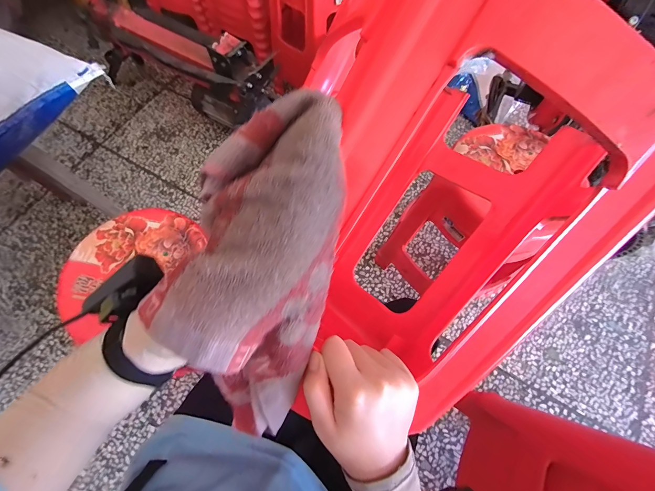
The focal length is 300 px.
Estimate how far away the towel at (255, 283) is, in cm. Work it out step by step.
Edges: (334, 98), (207, 372)
Real size ≈ 22.3 cm
Size in pixels = √((334 - 207)² + (372 - 98)²) = 302 px
Distance = focal length × real size / size in pixels = 300 × 22.3 / 302 = 22.2 cm
